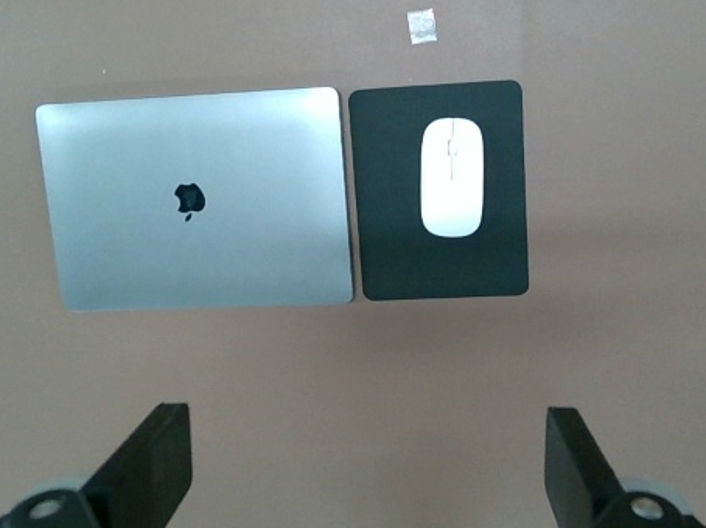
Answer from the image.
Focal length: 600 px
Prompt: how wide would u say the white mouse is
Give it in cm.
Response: Roughly 6 cm.

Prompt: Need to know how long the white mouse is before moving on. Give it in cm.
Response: Roughly 11 cm.

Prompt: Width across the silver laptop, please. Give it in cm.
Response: Roughly 21 cm.

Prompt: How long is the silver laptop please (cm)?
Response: Roughly 30 cm.

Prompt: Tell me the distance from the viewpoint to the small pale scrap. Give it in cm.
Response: Roughly 55 cm.

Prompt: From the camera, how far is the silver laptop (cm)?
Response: Roughly 59 cm.

